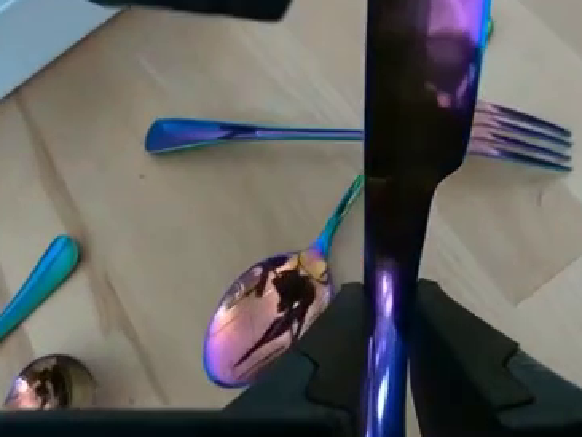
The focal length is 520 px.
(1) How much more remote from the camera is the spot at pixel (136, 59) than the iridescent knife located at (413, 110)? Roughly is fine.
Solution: Around 8in.
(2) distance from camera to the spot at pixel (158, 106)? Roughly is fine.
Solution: Around 11in.
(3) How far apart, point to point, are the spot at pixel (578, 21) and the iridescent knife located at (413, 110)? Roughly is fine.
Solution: Around 7in.
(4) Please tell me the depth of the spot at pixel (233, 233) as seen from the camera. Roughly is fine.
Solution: Around 9in.
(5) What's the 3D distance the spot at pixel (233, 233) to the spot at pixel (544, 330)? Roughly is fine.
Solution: Around 5in.
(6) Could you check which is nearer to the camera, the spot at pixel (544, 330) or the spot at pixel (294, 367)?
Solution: The spot at pixel (294, 367).
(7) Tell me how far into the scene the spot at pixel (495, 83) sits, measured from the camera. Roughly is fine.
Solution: Around 9in.
